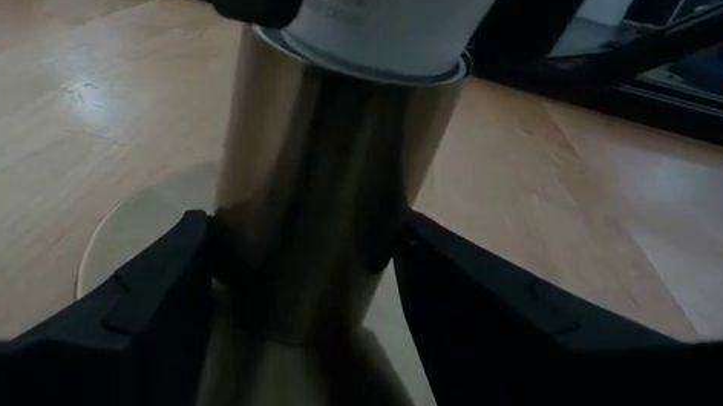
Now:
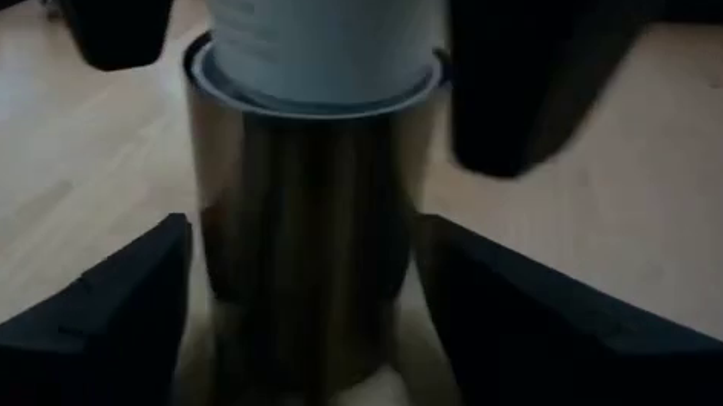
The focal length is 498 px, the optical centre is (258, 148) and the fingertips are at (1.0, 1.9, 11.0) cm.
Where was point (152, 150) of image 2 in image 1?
[75, 101]
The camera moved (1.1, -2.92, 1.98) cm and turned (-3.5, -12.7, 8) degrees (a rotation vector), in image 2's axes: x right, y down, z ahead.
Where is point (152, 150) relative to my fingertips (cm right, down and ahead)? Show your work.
Match in image 1: (75, 101)
Lens distortion: small
Corrected for the turn = (75, 101) rotated by (3.5, 12.7, -8) degrees = (185, 91)
Parallax in y = 91 - 150 = -59 px
Pixels from centre = 91 - 148 = -57 px
Depth = (focal length × move down - pixels from centre × move ahead) / parallax = (498 × (-2.92) - (-57) × 1.98) / (-59) = (-1454.16 - (-112.86)) / (-59) = -1341.3 / (-59) = 22.7 cm
Right of the camera = (x - centre x) × depth / focal length = (152 - 258) × 22.7 / 498 = -4.8 cm
Down from the camera = (y - centre y) × depth / focal length = (150 - 148) × 22.7 / 498 = 0.1 cm
Offset = (right, down, depth) - fingertips = (-4.8, 0.1, 22.7) - (1.0, 1.9, 11.0) = (-5.8, -1.8, 11.7) cm
Between the fingers? no
